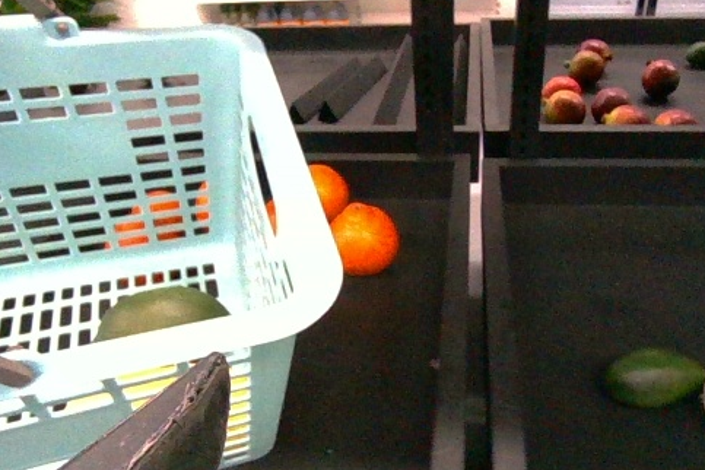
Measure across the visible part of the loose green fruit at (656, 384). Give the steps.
True size ≈ 5.9 cm
Endpoints: (656, 348), (656, 407)
Apparent size = 407 - 348 = 59 px
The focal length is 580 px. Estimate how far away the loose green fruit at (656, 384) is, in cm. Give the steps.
Depth = focal length · true size / apparent size = 580 · 5.9 / 59 = 58.0 cm
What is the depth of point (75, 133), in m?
0.413
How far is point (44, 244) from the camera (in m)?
0.458
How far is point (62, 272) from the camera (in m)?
0.474
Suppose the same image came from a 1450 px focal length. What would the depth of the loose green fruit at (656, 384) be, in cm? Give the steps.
Depth = focal length · true size / apparent size = 1450 · 5.9 / 59 = 145.0 cm
